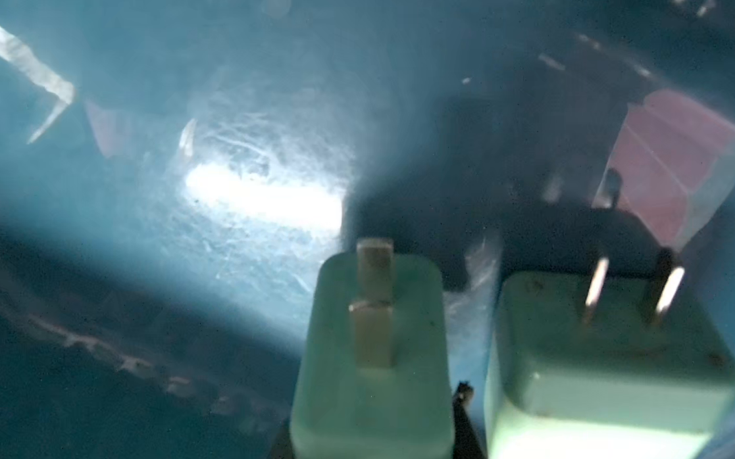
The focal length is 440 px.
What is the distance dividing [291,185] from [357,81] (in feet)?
0.095

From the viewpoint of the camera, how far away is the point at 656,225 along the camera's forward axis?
0.323 feet

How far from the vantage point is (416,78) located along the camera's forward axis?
0.088 meters

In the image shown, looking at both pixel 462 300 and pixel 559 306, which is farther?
pixel 462 300

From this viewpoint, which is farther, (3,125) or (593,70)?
(3,125)

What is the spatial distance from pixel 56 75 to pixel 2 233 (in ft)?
0.180

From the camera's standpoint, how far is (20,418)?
124mm

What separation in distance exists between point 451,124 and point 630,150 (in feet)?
0.121

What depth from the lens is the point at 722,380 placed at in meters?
0.085

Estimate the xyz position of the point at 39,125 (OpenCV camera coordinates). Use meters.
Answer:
(-0.079, -0.023, 0.105)

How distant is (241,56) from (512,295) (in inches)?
2.99

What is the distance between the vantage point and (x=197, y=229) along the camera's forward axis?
0.116 m

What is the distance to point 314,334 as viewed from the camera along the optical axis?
0.086 metres

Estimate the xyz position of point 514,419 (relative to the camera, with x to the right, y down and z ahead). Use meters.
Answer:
(0.031, 0.037, 0.095)

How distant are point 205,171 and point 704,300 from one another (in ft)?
0.405

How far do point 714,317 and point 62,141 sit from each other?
0.536 feet

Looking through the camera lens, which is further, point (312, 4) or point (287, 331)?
point (287, 331)

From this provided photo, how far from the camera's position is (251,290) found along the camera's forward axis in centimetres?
12.5

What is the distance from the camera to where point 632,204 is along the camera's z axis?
3.81 inches

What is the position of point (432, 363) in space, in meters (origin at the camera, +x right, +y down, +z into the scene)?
(0.012, 0.023, 0.082)

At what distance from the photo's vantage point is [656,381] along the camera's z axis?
8.6 cm
